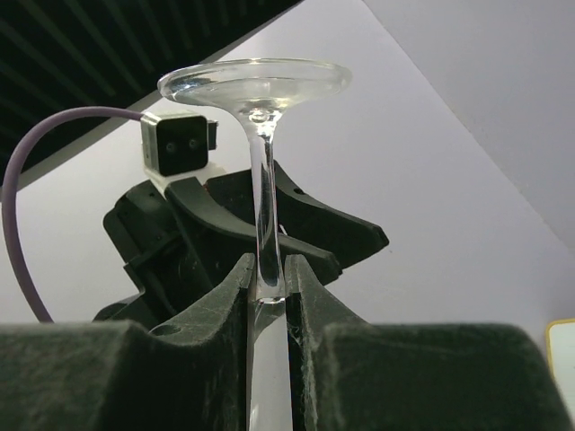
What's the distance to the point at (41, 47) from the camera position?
I'd estimate 172.8 cm.
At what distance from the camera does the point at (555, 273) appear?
Looks like 65.3 cm.
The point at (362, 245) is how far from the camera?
Roughly 21.1 cm from the viewpoint.
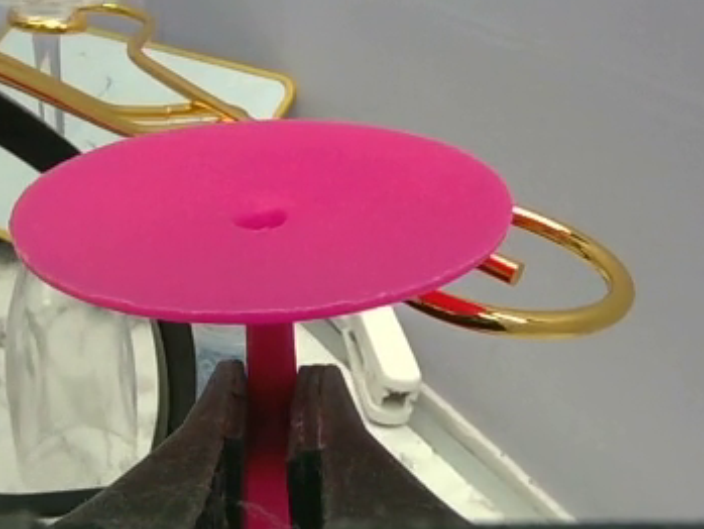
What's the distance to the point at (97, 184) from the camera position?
I'd estimate 12.8 cm.
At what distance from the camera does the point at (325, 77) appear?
Looks like 58.9 cm.
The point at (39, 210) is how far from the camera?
Roughly 11.9 cm from the viewpoint.
